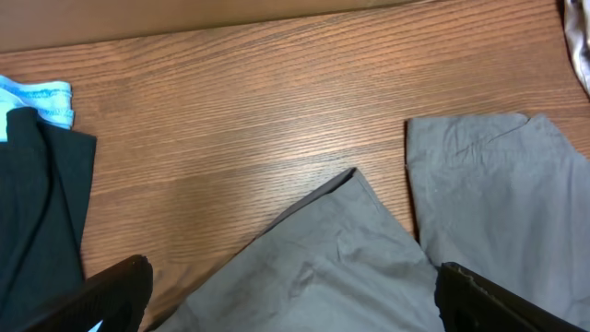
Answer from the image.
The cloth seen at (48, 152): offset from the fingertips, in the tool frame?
Left 24.4 cm, down 4.4 cm, forward 19.7 cm.
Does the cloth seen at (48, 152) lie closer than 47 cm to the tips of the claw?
Yes.
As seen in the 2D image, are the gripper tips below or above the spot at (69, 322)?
Above.
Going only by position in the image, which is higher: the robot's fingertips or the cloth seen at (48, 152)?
The cloth seen at (48, 152).
